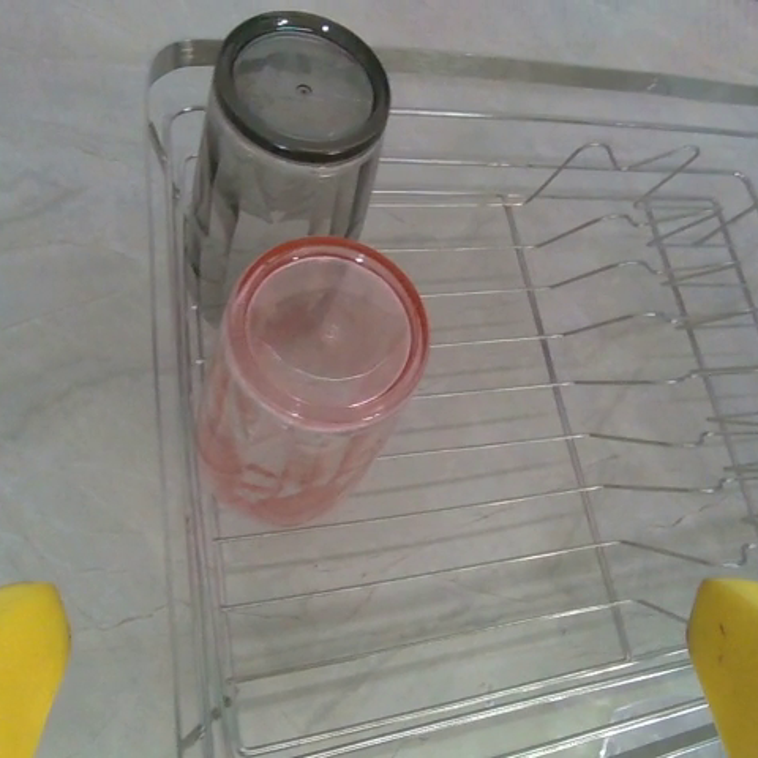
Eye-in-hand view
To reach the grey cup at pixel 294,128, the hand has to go left.
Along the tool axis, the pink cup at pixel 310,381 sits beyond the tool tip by 89 millimeters.
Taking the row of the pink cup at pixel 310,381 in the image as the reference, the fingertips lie below it.
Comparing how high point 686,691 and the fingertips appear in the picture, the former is lower.
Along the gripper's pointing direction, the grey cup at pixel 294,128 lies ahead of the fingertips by 146 millimeters.
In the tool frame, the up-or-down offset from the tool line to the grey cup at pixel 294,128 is 58 millimeters up.
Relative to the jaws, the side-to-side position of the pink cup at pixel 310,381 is 18 millimeters left.
